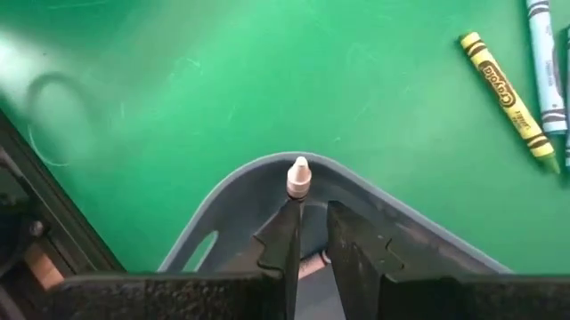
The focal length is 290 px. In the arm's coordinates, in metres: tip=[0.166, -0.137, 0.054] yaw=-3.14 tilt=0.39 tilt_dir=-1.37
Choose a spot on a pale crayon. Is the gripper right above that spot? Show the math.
Pale crayon: at (298, 174)
Where the gripper would land: (313, 198)
Offset right in the image ≈ -0.005 m
Offset up in the image ≈ 0.015 m
Image right, in the arm's axes = (cos(yaw), sin(yaw)) = (cos(-3.14), sin(-3.14)) = (-1.000, -0.002)
Image up, in the arm's axes = (-sin(yaw), cos(yaw)) = (0.002, -1.000)
Move = offset right × image right + offset up × image up = -0.005 × (-1.000, -0.002) + 0.015 × (0.002, -1.000) = (0.005, -0.015) m
Target = tip + move = (0.166, -0.137) + (0.005, -0.015) = (0.171, -0.152) m
Length of the move = √(0.005² + (-0.015)²) = 0.016 m
Lined up (within 0.02 m)? 0.016 < 0.02, so yes
